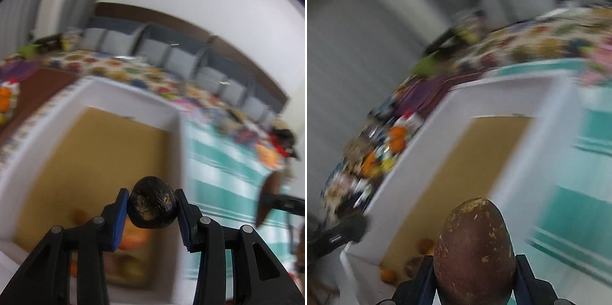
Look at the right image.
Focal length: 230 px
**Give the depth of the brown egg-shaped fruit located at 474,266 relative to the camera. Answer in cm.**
8.6 centimetres.

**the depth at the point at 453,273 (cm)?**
8.9 centimetres.

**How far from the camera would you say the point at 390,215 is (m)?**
0.495 metres.

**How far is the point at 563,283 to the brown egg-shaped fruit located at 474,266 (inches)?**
8.6 inches.

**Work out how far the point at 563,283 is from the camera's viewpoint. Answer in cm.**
23.0 centimetres.

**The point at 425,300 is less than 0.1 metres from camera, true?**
Yes.

